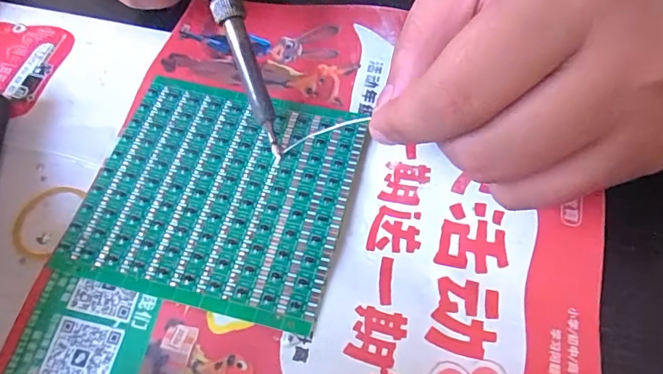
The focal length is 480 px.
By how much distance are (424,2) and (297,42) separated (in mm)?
83

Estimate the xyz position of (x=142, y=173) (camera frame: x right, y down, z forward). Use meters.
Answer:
(-0.077, -0.005, 0.195)

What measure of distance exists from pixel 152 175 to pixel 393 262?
103 millimetres

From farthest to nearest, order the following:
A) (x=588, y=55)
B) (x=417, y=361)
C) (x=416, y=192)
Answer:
(x=416, y=192) → (x=417, y=361) → (x=588, y=55)

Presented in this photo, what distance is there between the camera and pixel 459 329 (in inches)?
6.50

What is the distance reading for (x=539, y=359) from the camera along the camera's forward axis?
0.16 m

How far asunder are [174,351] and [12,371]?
2.16 inches

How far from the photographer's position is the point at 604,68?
0.389 ft

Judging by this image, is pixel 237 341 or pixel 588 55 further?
pixel 237 341

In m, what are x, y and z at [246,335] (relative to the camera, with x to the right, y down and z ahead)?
(-0.029, 0.051, 0.165)

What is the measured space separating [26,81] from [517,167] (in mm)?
225

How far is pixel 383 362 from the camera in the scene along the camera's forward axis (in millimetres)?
157

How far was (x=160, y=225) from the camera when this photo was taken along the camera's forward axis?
7.23 inches

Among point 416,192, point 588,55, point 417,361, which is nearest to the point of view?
point 588,55

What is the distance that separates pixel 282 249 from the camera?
177 mm

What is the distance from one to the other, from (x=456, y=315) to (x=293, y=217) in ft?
0.23

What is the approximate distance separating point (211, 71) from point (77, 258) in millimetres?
100

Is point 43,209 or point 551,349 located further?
point 43,209

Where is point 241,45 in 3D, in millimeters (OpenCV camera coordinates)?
(-36, -56, 191)

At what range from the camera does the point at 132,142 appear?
0.664 ft

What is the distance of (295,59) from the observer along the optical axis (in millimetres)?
228

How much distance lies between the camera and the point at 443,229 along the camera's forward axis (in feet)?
0.59

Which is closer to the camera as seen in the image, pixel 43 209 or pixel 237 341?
pixel 237 341
